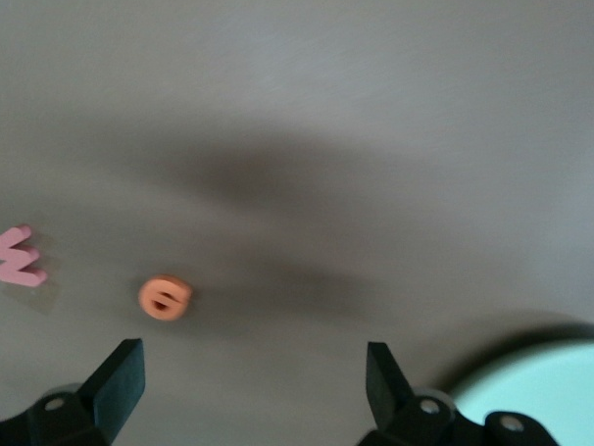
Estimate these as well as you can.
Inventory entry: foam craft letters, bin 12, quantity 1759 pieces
Q: Distance of the green plate at (545, 398) from the gripper fingertips in millimetres?
A: 191 millimetres
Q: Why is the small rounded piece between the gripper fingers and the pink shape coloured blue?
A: It isn't blue; it's orange.
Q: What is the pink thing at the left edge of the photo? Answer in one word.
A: Letter
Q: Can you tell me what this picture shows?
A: A gripper's two dark fingers are over a grey surface with a pink letter, a small orange piece and part of a pale green round object with a dark rim.
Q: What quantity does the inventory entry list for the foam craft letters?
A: The entry lists 1759 pieces.
